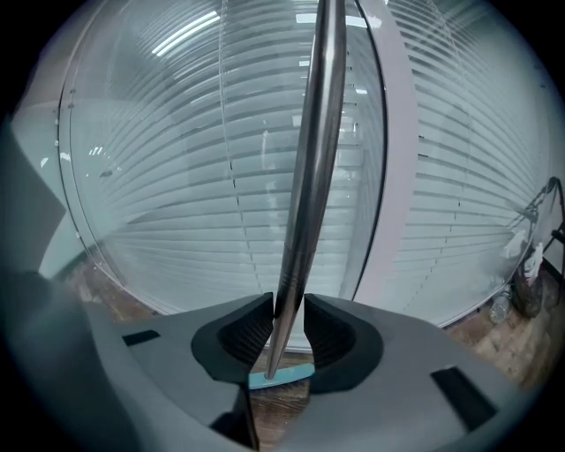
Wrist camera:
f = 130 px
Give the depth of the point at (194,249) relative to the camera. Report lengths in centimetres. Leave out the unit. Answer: 21.8
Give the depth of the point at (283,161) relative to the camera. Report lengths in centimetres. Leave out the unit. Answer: 14.4
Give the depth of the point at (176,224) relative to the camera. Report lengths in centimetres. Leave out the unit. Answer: 19.9
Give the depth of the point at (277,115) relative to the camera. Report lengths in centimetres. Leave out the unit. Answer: 12.2
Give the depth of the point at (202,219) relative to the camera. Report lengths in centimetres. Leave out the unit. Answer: 18.8
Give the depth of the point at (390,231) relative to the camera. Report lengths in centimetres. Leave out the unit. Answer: 16.1
